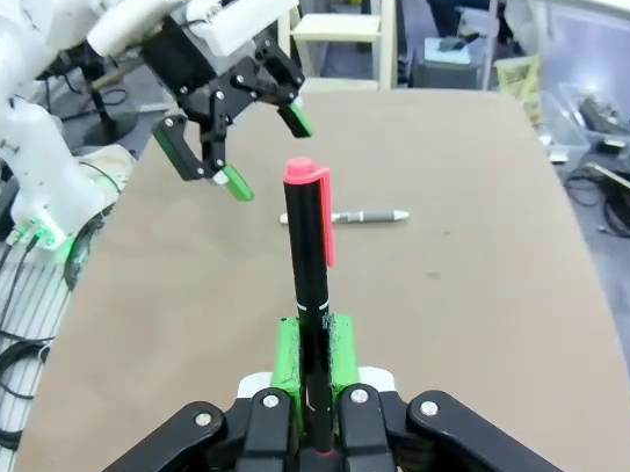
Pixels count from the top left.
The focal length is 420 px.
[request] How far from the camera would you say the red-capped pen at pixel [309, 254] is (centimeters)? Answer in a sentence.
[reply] In this image, the depth of the red-capped pen at pixel [309, 254] is roughly 11.8 centimeters.
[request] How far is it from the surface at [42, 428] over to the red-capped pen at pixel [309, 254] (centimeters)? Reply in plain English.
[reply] Straight-line distance, the surface at [42, 428] to the red-capped pen at pixel [309, 254]: 38.5 centimeters.
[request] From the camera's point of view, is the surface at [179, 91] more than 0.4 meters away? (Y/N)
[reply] N
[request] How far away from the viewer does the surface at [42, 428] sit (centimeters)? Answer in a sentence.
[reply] From the lens, the surface at [42, 428] is about 32.4 centimeters away.
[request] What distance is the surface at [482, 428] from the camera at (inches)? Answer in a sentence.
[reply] Along the camera's viewing axis, the surface at [482, 428] is 3.3 inches out.
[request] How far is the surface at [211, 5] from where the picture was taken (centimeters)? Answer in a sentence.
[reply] The surface at [211, 5] appears at a camera distance of 26.7 centimeters.
